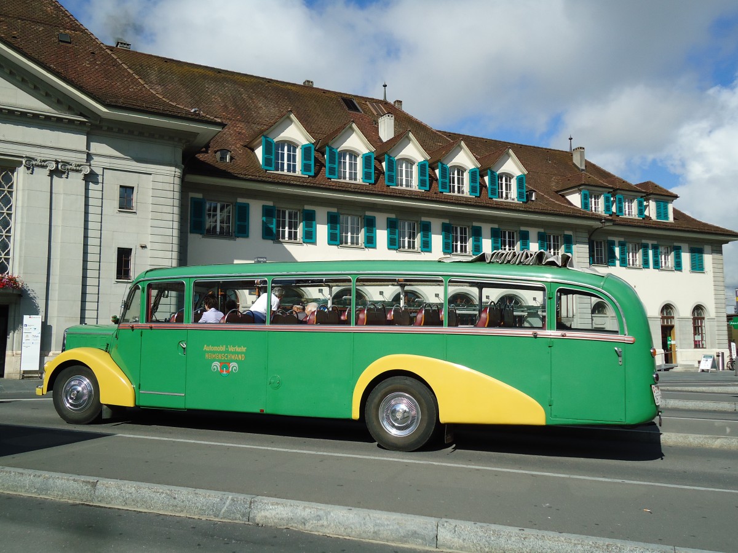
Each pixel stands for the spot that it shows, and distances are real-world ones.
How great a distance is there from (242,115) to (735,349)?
31092 millimetres

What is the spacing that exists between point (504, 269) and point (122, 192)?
19252mm

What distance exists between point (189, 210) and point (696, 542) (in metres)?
24.6

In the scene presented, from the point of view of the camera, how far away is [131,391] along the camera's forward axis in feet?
33.4

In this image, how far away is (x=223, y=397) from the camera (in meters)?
9.77

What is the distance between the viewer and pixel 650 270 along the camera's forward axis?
1539 inches

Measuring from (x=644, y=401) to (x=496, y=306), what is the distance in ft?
6.90

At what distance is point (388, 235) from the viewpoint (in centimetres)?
3138

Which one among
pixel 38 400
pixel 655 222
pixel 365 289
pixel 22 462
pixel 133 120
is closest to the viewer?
pixel 22 462

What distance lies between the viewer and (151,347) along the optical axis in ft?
33.7

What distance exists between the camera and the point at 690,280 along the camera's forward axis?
40.5m

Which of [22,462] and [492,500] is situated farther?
[22,462]

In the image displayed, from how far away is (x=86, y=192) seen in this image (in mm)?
23859

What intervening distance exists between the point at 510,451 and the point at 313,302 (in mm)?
3375

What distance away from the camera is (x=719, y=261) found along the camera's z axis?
138 feet

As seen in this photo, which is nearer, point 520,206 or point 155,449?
point 155,449

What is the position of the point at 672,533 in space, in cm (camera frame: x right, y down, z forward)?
(236, 200, 528)

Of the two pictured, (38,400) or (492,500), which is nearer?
(492,500)

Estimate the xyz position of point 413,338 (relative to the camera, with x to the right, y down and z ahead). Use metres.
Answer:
(0.59, 0.82, 8.98)

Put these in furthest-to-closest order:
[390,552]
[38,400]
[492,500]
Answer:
1. [38,400]
2. [492,500]
3. [390,552]

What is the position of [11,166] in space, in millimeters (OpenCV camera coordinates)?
(-12106, -3743, 23062)

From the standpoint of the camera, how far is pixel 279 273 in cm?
970

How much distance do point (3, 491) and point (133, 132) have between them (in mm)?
20289
